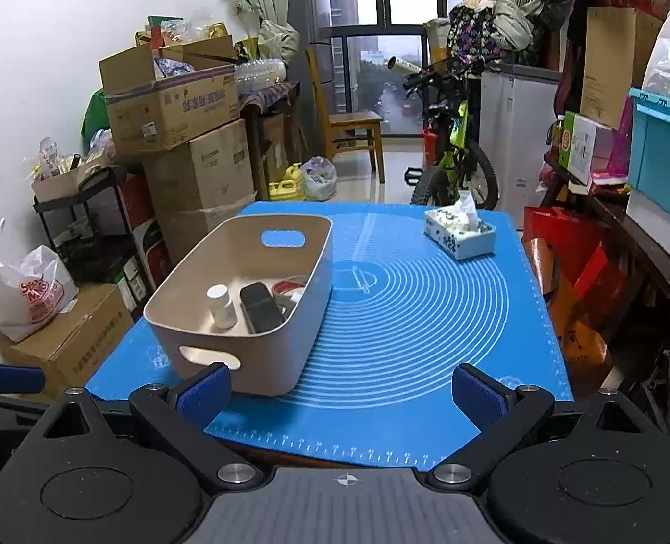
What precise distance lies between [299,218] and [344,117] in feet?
6.380

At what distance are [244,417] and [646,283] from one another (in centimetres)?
95.2

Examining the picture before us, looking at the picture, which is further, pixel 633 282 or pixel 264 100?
pixel 264 100

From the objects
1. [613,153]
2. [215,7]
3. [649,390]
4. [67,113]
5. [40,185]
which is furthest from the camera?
[215,7]

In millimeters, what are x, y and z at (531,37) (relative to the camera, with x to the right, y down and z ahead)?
(1128, -1391, 1594)

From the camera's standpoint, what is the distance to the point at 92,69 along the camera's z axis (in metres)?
1.285

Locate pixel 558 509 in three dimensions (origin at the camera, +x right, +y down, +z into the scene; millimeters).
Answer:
(34, 37, 40)

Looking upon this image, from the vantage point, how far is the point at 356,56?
304.3cm

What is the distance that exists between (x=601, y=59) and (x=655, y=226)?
0.635 meters

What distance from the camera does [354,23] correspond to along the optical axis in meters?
2.843

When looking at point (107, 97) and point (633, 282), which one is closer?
point (633, 282)

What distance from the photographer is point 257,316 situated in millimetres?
531

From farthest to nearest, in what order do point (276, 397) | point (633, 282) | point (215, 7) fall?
point (215, 7)
point (633, 282)
point (276, 397)

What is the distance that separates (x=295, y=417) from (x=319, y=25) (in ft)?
9.417

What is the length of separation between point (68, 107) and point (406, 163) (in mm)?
2435

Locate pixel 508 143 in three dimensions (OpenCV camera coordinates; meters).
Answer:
(0.816, -0.618, 1.524)

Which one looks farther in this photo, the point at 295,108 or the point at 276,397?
the point at 295,108

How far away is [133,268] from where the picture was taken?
132.0 cm

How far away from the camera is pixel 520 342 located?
48.9 centimetres

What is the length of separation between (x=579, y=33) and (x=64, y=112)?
2.115m

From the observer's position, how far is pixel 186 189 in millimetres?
1246

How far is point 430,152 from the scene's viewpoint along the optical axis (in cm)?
235.3

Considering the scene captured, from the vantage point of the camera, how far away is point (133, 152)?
1100mm
